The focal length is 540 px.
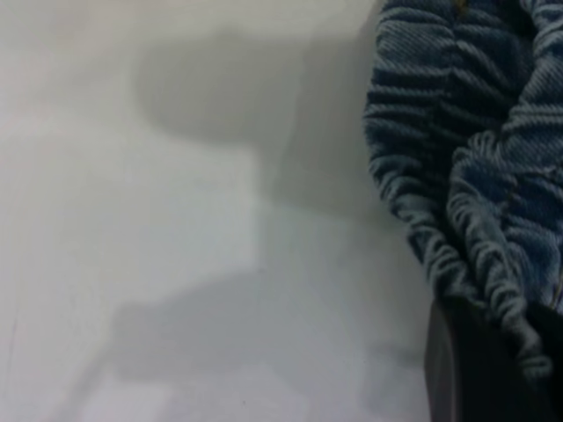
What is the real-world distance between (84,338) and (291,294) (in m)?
0.07

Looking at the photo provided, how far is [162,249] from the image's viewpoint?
0.17 meters

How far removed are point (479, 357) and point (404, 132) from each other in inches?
2.92

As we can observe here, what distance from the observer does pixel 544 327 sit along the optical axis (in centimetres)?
11.3

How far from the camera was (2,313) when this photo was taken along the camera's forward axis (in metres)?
0.17

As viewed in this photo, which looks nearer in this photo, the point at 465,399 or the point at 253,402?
the point at 465,399

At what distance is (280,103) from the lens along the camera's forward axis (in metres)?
0.16

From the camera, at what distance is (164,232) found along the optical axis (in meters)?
0.17

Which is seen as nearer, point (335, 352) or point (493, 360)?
point (493, 360)

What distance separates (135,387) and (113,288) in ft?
0.11

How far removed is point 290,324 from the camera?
172 millimetres

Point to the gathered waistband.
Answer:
[474, 193]

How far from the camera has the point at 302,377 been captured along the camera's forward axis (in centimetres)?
17.5

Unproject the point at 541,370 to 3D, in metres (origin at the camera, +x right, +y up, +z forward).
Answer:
(0.046, -0.028, 0.098)

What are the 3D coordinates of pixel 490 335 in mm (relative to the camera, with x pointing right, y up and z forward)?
(41, -24, 110)

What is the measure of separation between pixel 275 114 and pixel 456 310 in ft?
0.26

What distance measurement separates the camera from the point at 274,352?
173mm
